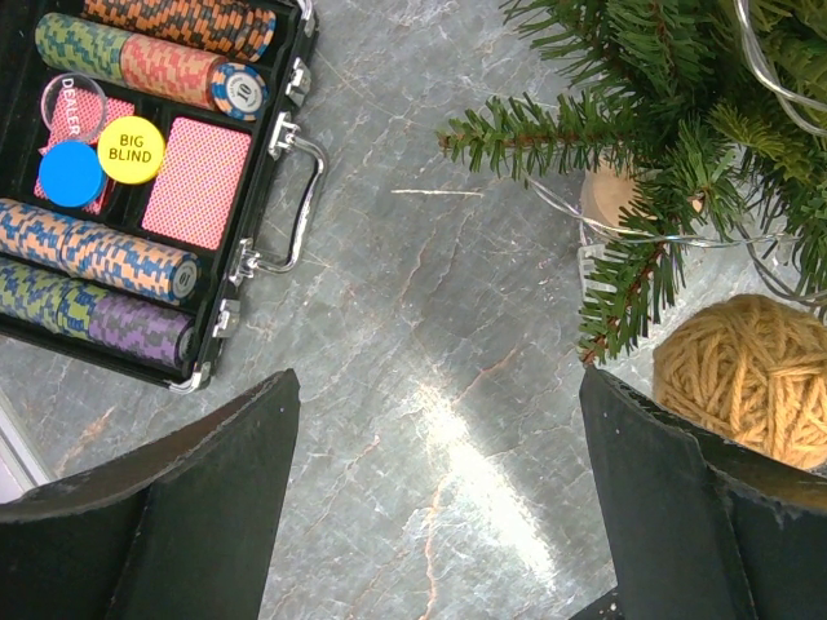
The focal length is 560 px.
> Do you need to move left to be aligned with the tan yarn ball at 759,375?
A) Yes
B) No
B) No
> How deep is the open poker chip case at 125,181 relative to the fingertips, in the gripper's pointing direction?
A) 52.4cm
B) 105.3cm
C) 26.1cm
C) 26.1cm
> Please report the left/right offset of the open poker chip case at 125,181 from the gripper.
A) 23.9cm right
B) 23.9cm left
B) 23.9cm left
